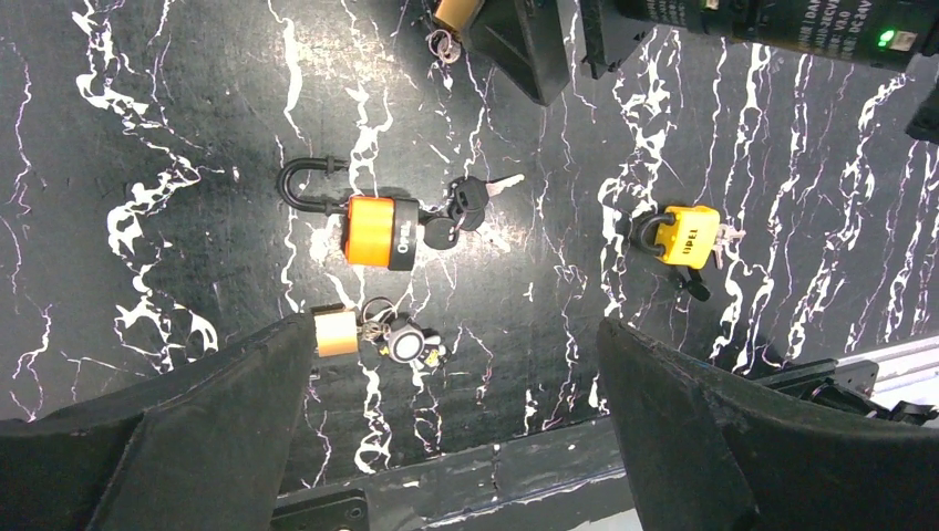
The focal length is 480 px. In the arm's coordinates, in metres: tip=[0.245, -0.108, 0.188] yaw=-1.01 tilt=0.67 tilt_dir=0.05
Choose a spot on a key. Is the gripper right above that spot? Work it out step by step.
Key: at (441, 235)
Spot straight below the gripper: (363, 226)
Gap right in the image ≈ 0.051 m
Gap up in the image ≈ -0.011 m
Image right, in the arm's axes = (cos(yaw), sin(yaw)) = (cos(-1.01), sin(-1.01)) = (0.532, -0.847)
Image up, in the arm's axes = (-sin(yaw), cos(yaw)) = (0.847, 0.532)
Move = gap right × image right + gap up × image up = 0.051 × (0.532, -0.847) + (-0.011) × (0.847, 0.532) = (0.018, -0.049) m
Goal = tip + move = (0.245, -0.108) + (0.018, -0.049) = (0.263, -0.157) m
Distance to move = √(0.018² + (-0.049)²) = 0.052 m
Lined up (within 0.02 m)? 0.052 ≥ 0.02, so no
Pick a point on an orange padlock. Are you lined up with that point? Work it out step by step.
Orange padlock: at (382, 218)
Spot straight below the gripper: (363, 226)
Gap right in the image ≈ 0.012 m
Gap up in the image ≈ 0.003 m
Image right, in the arm's axes = (cos(yaw), sin(yaw)) = (cos(-1.01), sin(-1.01)) = (0.532, -0.847)
Image up, in the arm's axes = (-sin(yaw), cos(yaw)) = (0.847, 0.532)
Move = gap right × image right + gap up × image up = 0.012 × (0.532, -0.847) + 0.003 × (0.847, 0.532) = (0.009, -0.009) m
Goal = tip + move = (0.245, -0.108) + (0.009, -0.009) = (0.254, -0.117) m
Distance to move = √(0.009² + (-0.009)²) = 0.013 m
Lined up (within 0.02 m)? 0.013 < 0.02, so yes
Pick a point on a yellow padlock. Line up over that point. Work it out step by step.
Yellow padlock: at (689, 224)
Spot straight below the gripper: (363, 226)
Gap right in the image ≈ 0.249 m
Gap up in the image ≈ -0.015 m
Image right, in the arm's axes = (cos(yaw), sin(yaw)) = (cos(-1.01), sin(-1.01)) = (0.532, -0.847)
Image up, in the arm's axes = (-sin(yaw), cos(yaw)) = (0.847, 0.532)
Move = gap right × image right + gap up × image up = 0.249 × (0.532, -0.847) + (-0.015) × (0.847, 0.532) = (0.120, -0.219) m
Goal = tip + move = (0.245, -0.108) + (0.120, -0.219) = (0.365, -0.327) m
Distance to move = √(0.120² + (-0.219)²) = 0.250 m
Lined up before the move (within 0.02 m)? 0.250 ≥ 0.02, so no
